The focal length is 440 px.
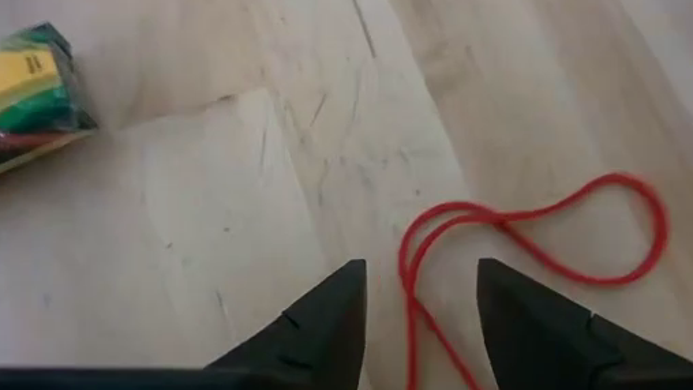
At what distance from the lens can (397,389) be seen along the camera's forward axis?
0.114 metres

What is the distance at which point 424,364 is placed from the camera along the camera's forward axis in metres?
0.115

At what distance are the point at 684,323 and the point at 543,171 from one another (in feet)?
0.190

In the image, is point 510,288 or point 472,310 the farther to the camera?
point 472,310

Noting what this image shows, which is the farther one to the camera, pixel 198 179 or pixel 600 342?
pixel 198 179

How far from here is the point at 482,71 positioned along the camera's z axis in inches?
5.27

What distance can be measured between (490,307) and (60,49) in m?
0.129

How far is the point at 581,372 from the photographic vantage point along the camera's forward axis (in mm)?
59

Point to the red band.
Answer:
(531, 243)

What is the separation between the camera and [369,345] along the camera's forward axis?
0.117 metres

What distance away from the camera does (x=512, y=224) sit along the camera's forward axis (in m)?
0.123

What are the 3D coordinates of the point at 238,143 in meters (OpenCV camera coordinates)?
(-0.031, -0.015, 0.130)

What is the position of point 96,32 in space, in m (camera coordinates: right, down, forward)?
(-0.075, -0.049, 0.139)

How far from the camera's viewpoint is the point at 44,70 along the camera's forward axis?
115 mm

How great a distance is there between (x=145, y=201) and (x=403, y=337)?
0.262 feet

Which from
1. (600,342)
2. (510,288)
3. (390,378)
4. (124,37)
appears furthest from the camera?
(124,37)

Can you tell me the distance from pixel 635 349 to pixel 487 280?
36 mm

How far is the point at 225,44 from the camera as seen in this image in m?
0.137
